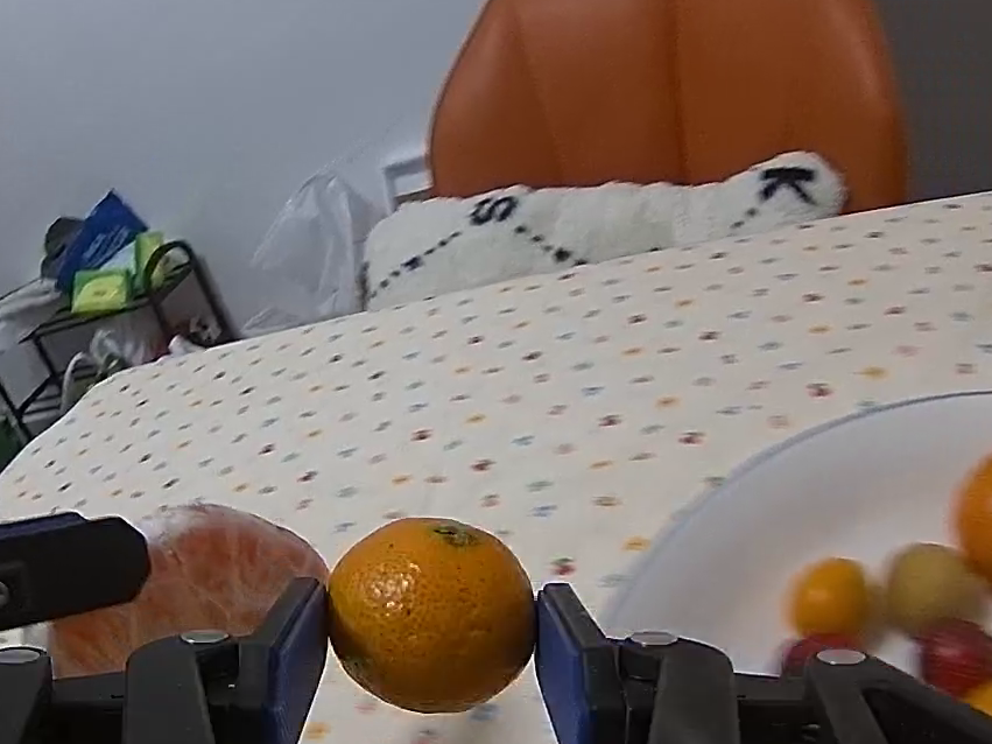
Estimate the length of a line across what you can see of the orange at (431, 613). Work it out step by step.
Physical size ≈ 3.1 cm
Edges: (431, 519), (431, 711)
Size in the image = 711 − 519 = 192 px
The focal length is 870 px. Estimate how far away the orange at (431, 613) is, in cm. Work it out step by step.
Distance = focal length × physical size ÷ size in the image = 870 × 3.1 ÷ 192 = 14.0 cm
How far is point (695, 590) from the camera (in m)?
0.224
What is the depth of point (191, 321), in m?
1.951
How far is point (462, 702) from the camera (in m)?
0.132
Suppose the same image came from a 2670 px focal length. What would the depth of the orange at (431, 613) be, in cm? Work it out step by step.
Distance = focal length × physical size ÷ size in the image = 2670 × 3.1 ÷ 192 = 43.1 cm
